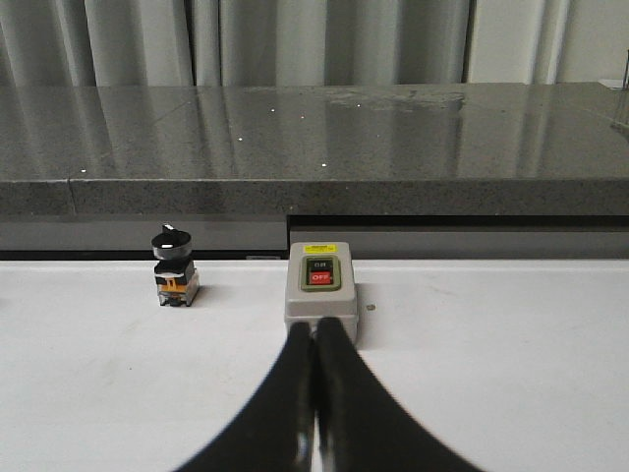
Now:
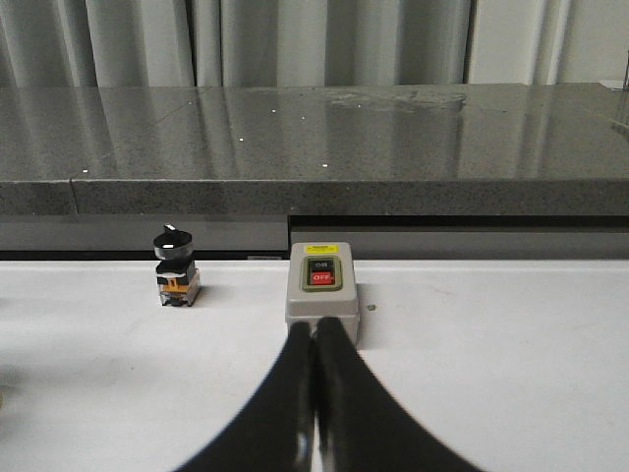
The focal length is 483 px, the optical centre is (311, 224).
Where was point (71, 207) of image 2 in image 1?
[69, 207]
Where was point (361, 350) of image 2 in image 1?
[360, 350]
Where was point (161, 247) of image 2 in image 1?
[160, 247]
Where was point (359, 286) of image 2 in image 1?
[358, 286]
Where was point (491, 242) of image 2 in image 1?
[491, 242]
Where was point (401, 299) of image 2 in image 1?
[400, 299]
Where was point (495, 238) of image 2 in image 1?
[495, 238]
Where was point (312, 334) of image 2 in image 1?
on the gripper
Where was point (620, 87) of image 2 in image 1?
[620, 86]
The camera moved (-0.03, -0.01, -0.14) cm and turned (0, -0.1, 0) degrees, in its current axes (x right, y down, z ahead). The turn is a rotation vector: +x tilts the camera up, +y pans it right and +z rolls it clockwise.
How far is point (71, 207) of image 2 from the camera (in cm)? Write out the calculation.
Same point in image 1: (69, 207)
Lens distortion: small
Corrected for the turn = (69, 207) rotated by (0, 0.1, 0) degrees = (70, 207)
Disparity in x = 70 - 71 = -1 px, too small to triangulate
Depth ≈ 51.1 cm
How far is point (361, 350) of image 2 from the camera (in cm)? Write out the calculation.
Same point in image 1: (360, 350)
Lens distortion: small
Corrected for the turn = (360, 350) rotated by (0, 0.1, 0) degrees = (361, 350)
Disparity in x = 361 - 361 = 0 px, too small to triangulate
Depth ≈ 39.7 cm
